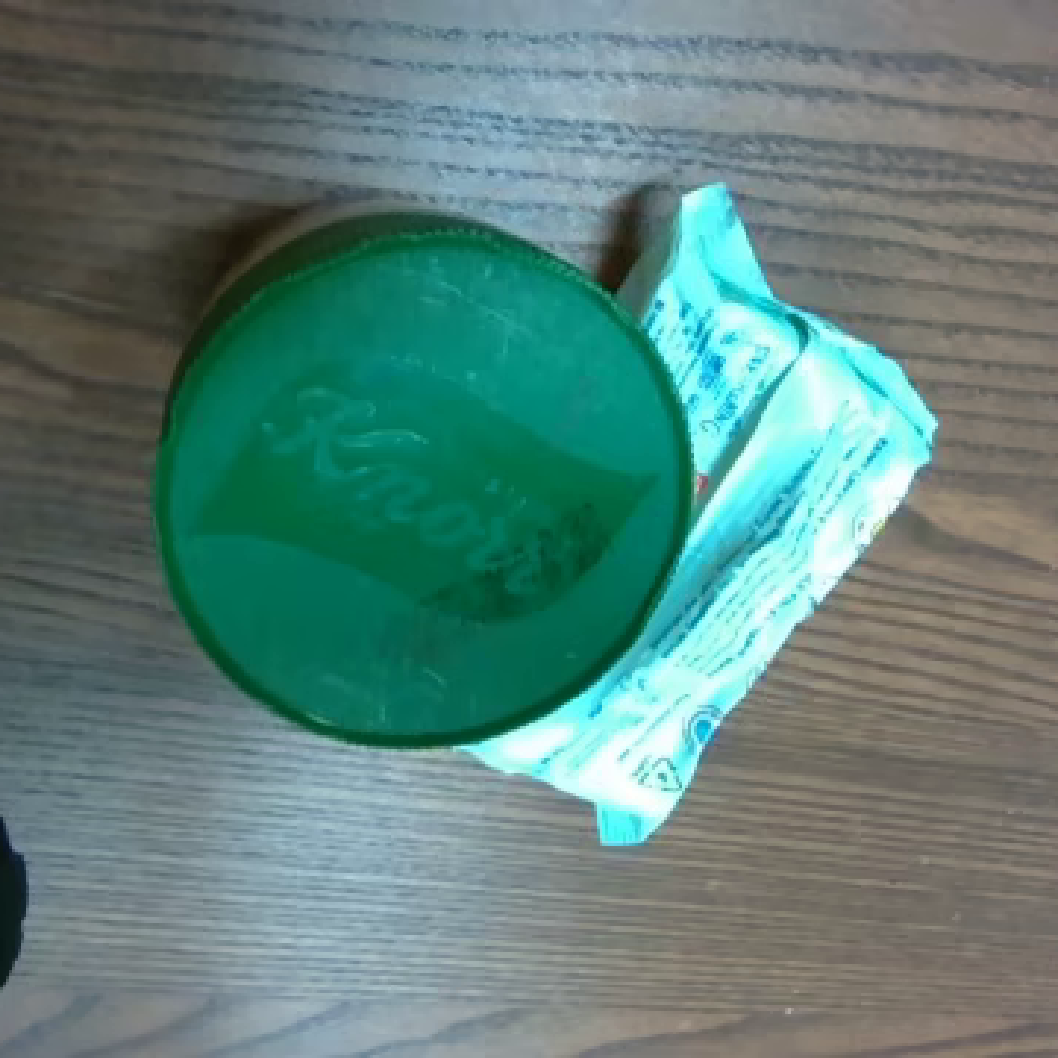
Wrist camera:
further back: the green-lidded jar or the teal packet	The teal packet
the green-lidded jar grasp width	0.064 meters
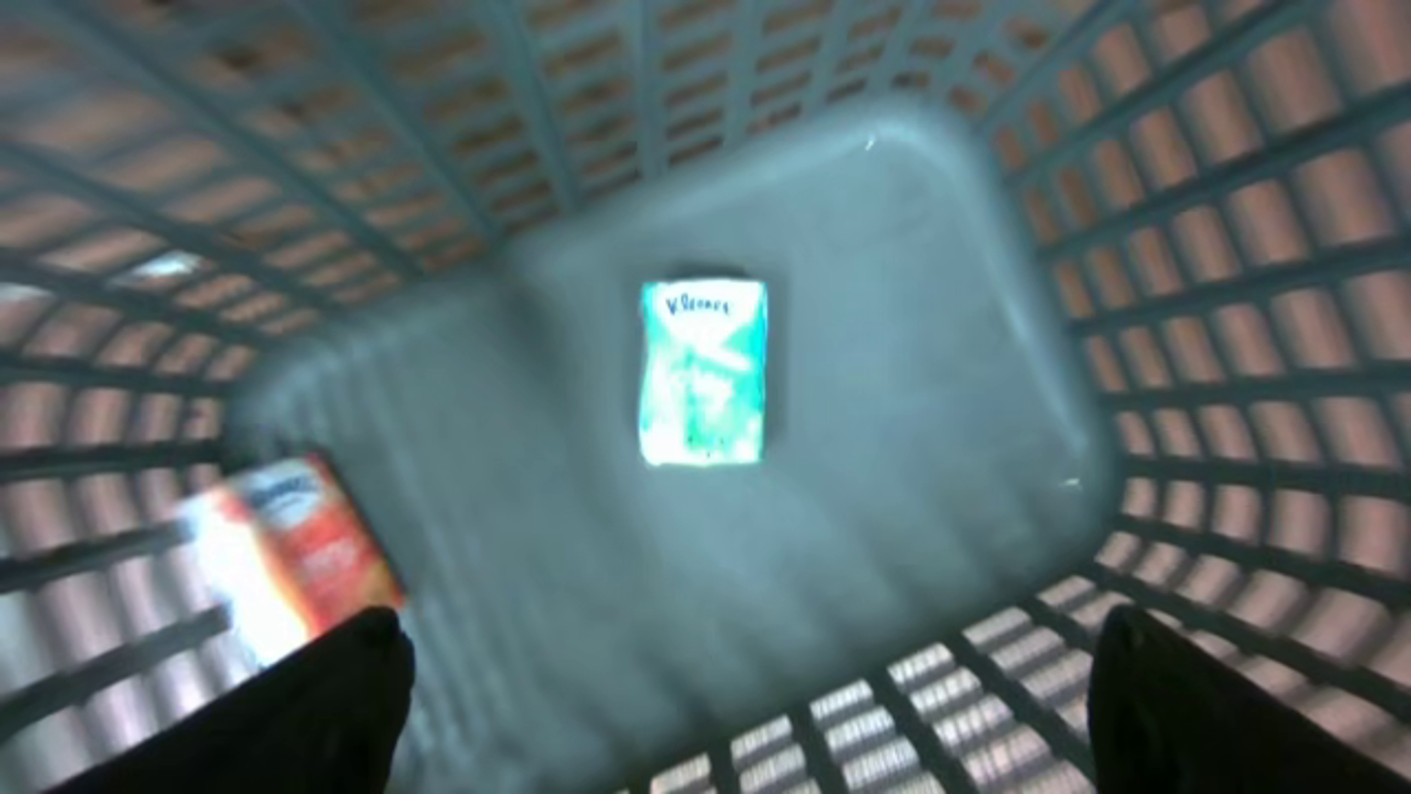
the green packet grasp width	0.048 meters
